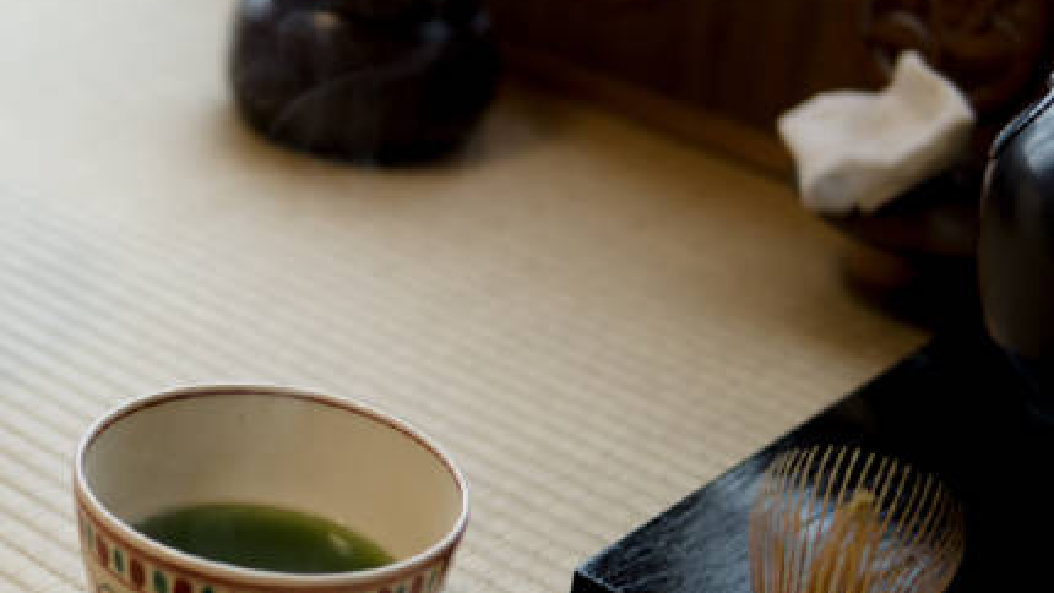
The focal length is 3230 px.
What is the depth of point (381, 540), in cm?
104.7
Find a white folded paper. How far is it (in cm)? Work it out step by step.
Position in the image: (876, 138)
Opposite edges: (800, 172), (966, 101)
Size in the image = √((966 − 800)² + (172 − 101)²) = 181 px
Real size ≈ 7.4 cm
Distance from the camera = focal length × real size / size in the image = 3230 × 7.4 / 181 = 132.1 cm
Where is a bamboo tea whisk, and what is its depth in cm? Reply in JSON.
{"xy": [844, 564], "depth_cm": 101.5}
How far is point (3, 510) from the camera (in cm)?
113.4
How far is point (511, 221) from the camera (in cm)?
141.5
